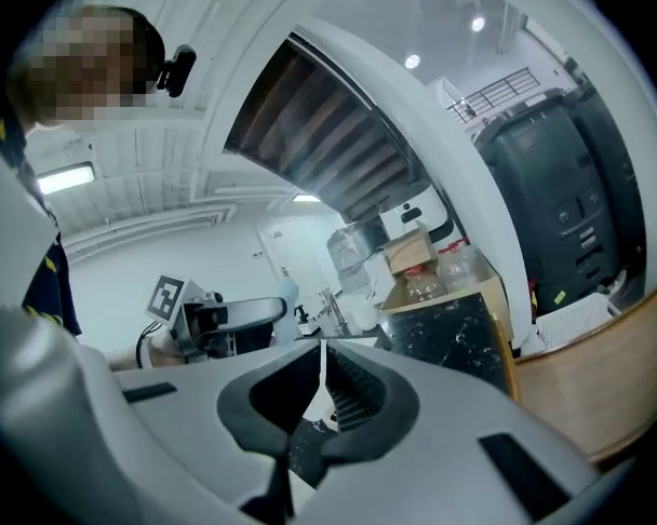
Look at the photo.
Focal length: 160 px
Query: Estimate how far from the lens point (x=377, y=124) is.
Result: 1.4 metres.
Query: In terms of depth, which comes first from the camera: point (x=404, y=178) or point (x=227, y=265)?
Result: Point (x=404, y=178).
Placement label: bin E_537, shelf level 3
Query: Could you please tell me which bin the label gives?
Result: The label gives bin E_537.
Query: Tell me the distance between the camera and the spot located at (x=287, y=295).
Result: 0.2 metres.
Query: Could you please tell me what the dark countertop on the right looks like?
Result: Black with pale speckles, and shiny.
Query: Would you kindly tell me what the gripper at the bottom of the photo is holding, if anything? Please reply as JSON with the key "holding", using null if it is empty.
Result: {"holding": null}
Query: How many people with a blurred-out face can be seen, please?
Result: Just one person.
